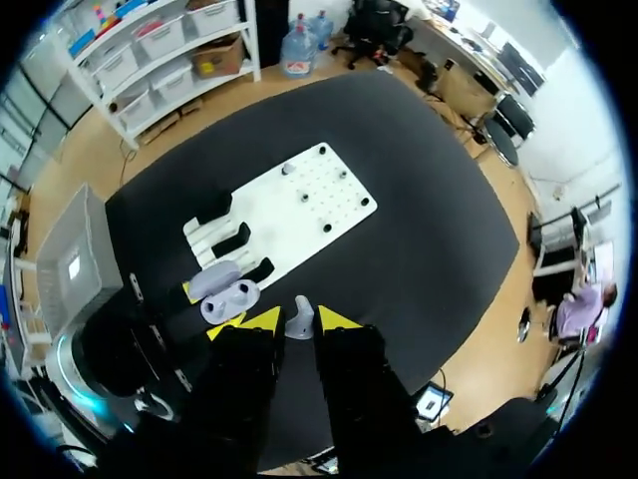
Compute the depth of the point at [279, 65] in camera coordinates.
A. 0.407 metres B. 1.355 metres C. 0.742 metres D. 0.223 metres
B

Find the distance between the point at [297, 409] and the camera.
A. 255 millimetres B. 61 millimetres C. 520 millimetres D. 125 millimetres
A

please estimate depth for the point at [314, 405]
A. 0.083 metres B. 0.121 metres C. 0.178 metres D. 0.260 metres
D

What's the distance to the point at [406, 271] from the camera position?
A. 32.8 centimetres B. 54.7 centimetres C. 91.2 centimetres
A

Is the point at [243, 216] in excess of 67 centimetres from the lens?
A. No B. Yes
A

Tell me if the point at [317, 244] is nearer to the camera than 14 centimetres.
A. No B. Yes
A

